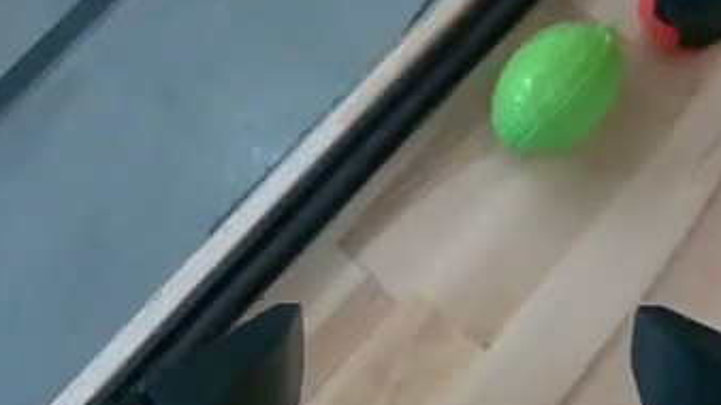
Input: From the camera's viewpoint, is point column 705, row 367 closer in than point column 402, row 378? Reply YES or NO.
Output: YES
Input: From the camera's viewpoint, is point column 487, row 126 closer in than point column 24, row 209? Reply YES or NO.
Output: YES
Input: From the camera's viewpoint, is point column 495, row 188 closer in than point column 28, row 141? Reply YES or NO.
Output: YES
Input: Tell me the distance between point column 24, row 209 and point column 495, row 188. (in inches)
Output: ~51.8 inches
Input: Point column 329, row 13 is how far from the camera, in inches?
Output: ~54.9 inches
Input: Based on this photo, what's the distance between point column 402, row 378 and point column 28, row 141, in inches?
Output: ~54.3 inches
